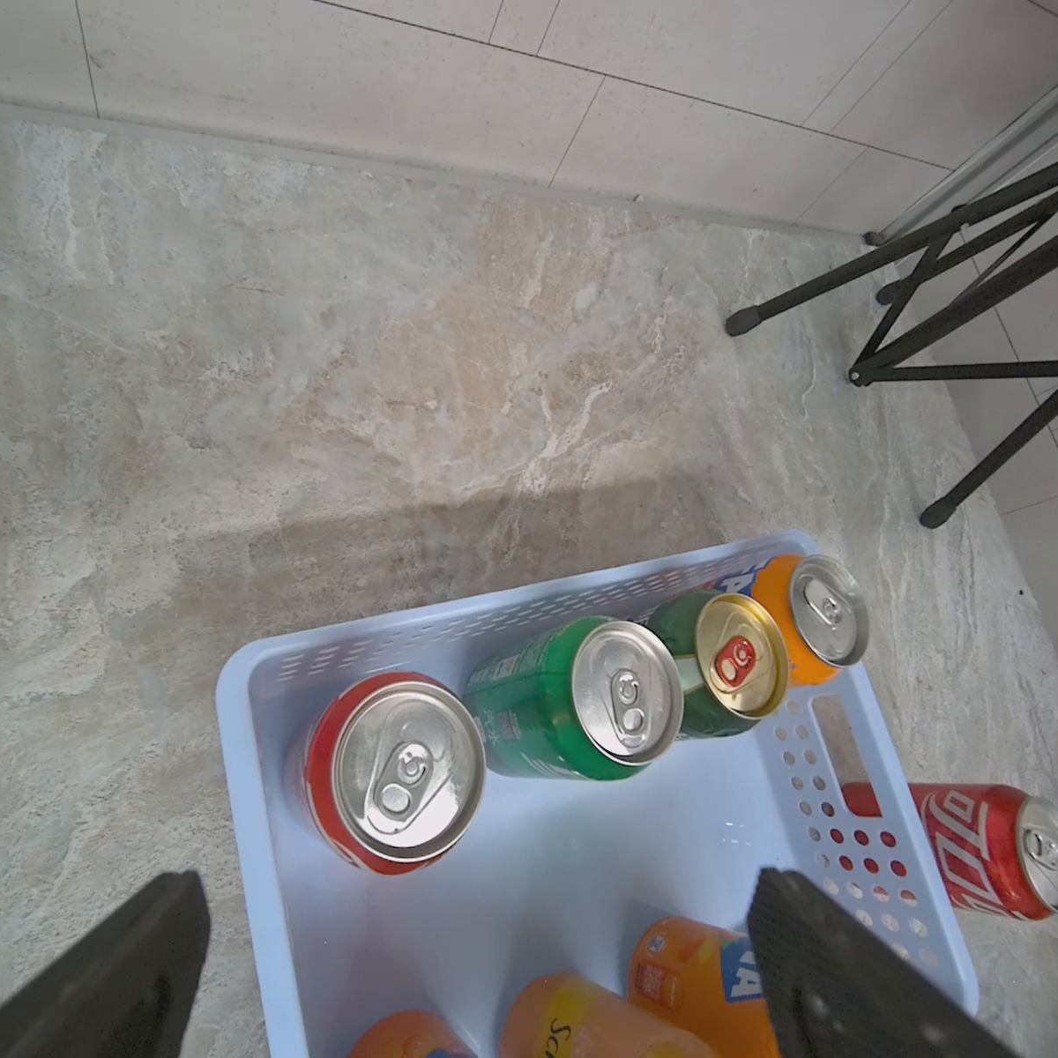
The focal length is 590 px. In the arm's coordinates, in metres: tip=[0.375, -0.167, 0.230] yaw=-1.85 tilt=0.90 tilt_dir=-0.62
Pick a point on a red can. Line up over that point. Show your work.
Red can: at (396, 774)
Going straight down, the gripper lands at: (354, 844)
Error right in the picture ≈ 0.012 m
Error up in the picture ≈ 0.019 m
Picture right, in the arm's axes = (cos(yaw), sin(yaw)) = (cos(-1.85), sin(-1.85)) = (-0.276, -0.961)
Picture up, in the arm's axes = (-sin(yaw), cos(yaw)) = (0.961, -0.276)
Move = error right * picture right + error up * picture up = 0.012 * (-0.276, -0.961) + 0.019 * (0.961, -0.276) = (0.015, -0.017) m
New position = tip + move = (0.375, -0.167) + (0.015, -0.017) = (0.390, -0.184) m
Length of the move = sqrt(0.015^2 + (-0.017)^2) = 0.023 m
Lined up before moving (within 0.02 m)? 0.023 >= 0.02, so no
